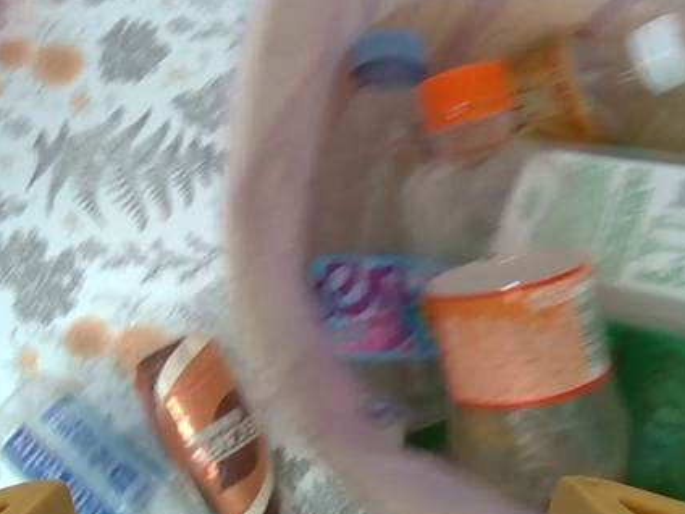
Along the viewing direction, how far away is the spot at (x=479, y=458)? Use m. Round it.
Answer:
Estimated at 0.23 m.
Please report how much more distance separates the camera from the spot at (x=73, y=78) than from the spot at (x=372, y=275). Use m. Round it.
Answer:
The spot at (x=73, y=78) is 0.26 m farther back.
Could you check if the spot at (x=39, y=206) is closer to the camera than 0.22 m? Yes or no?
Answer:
No
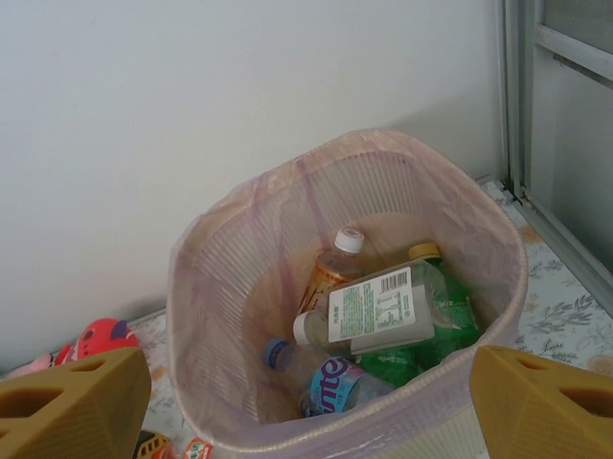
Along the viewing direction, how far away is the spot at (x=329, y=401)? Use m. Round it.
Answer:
Estimated at 0.32 m.
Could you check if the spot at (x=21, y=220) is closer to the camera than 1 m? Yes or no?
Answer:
Yes
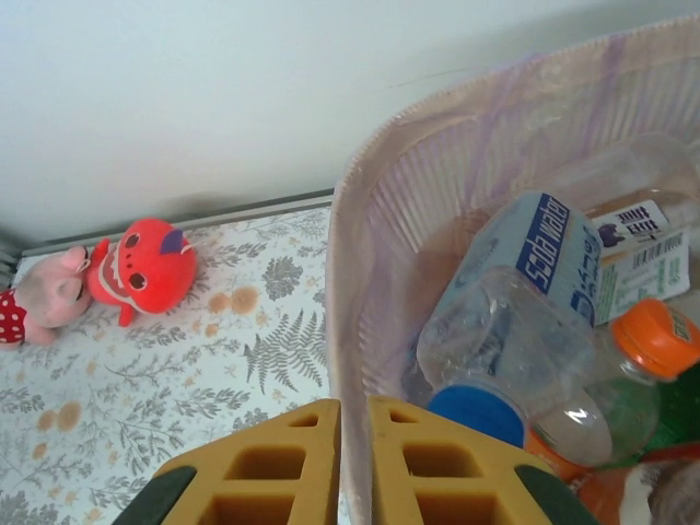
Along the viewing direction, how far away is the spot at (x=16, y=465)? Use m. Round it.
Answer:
Estimated at 0.58 m.
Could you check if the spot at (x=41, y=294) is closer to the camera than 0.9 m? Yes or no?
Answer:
Yes
